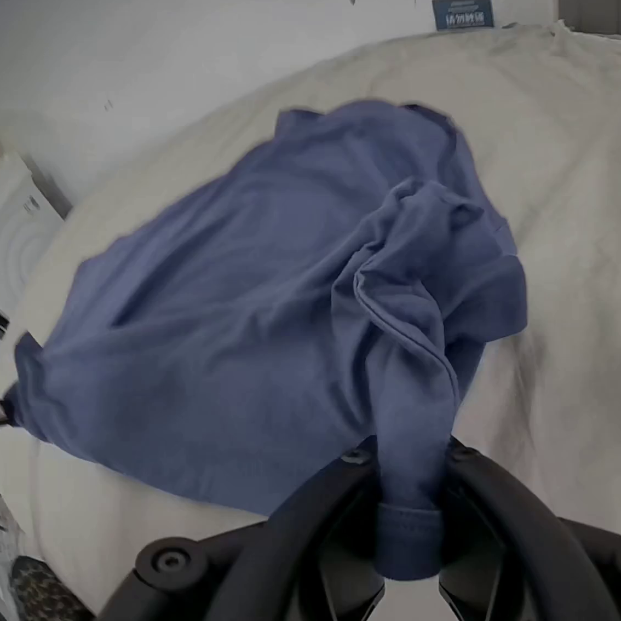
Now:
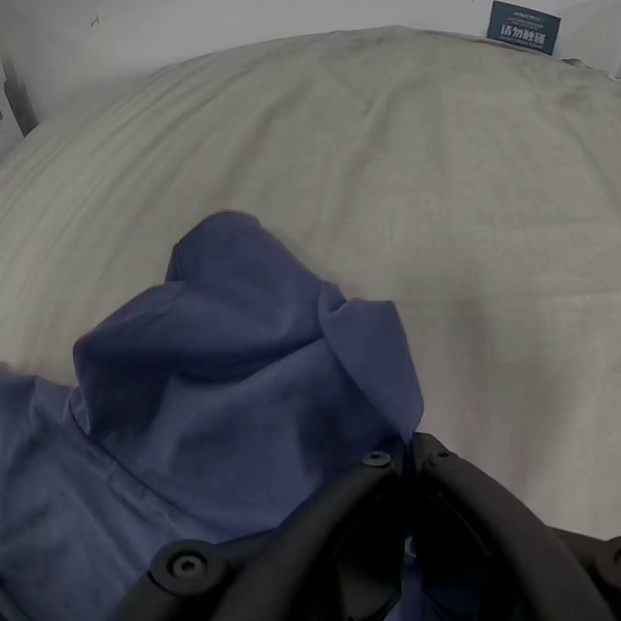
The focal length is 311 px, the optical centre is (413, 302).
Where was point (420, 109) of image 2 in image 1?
[394, 84]
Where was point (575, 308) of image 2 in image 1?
[496, 130]
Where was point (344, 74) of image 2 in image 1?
[339, 82]
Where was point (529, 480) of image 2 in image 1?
[483, 188]
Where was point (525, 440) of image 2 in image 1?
[476, 175]
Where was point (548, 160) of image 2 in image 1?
[478, 83]
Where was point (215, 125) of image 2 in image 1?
[266, 129]
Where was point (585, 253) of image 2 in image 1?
[501, 112]
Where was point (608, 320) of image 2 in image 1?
[519, 131]
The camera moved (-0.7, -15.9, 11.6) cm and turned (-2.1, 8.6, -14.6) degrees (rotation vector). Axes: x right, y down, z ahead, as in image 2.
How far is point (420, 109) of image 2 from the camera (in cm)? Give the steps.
Same point in image 1: (394, 84)
Lens distortion: too large to triangulate
Estimated depth ≈ 26.0 cm
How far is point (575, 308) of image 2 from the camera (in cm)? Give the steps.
Same point in image 1: (496, 130)
Lens distortion: too large to triangulate
Estimated depth ≈ 15.6 cm
